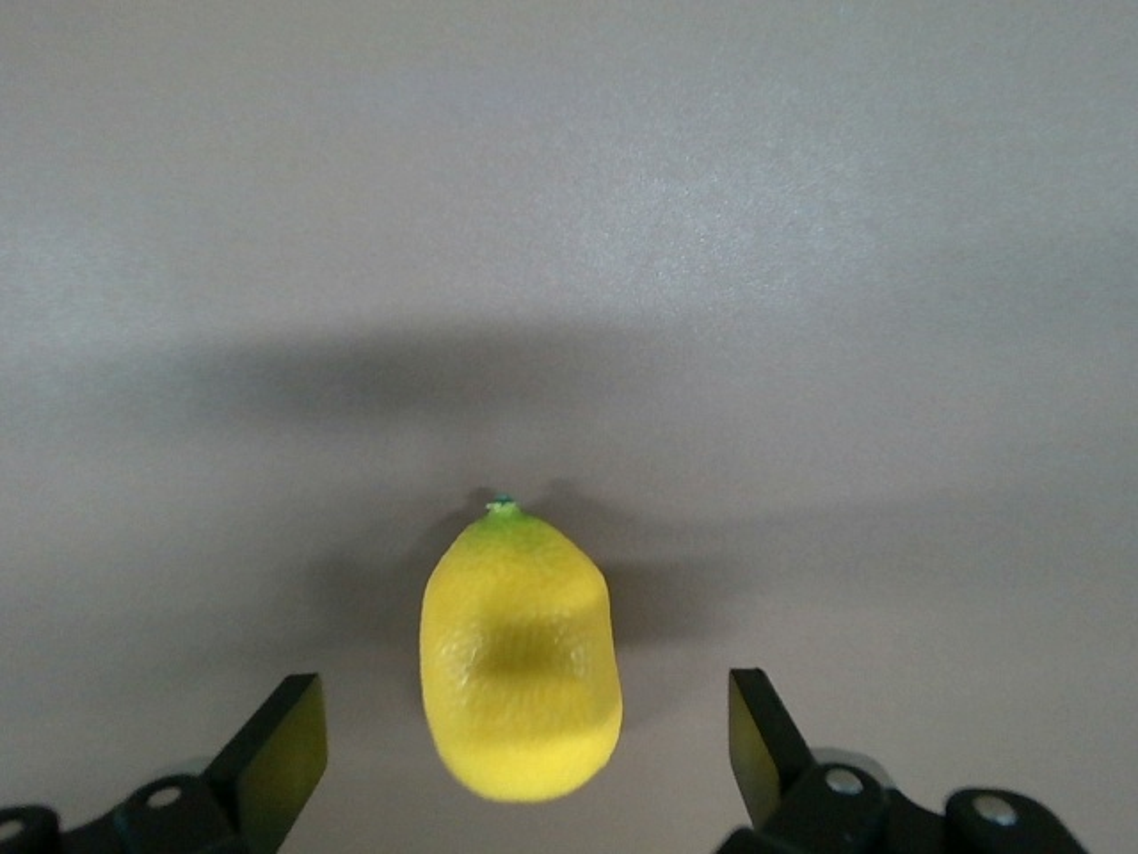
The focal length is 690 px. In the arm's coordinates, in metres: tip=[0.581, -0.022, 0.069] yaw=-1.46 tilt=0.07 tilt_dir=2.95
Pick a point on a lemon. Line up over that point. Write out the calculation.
Lemon: at (521, 653)
Spot straight below the gripper: (533, 637)
Error right in the image ≈ -0.004 m
Error up in the image ≈ -0.005 m
Image right, in the arm's axes = (cos(yaw), sin(yaw)) = (cos(-1.46), sin(-1.46)) = (0.111, -0.994)
Image up, in the arm's axes = (-sin(yaw), cos(yaw)) = (0.994, 0.111)
Move = error right * image right + error up * image up = -0.004 * (0.111, -0.994) + (-0.005) * (0.994, 0.111) = (-0.005, 0.003) m
Target = tip + move = (0.581, -0.022) + (-0.005, 0.003) = (0.576, -0.019) m
Distance to move = sqrt((-0.005)^2 + 0.003^2) = 0.006 m
Lined up to begin with (within 0.02 m)? 0.006 < 0.02, so yes
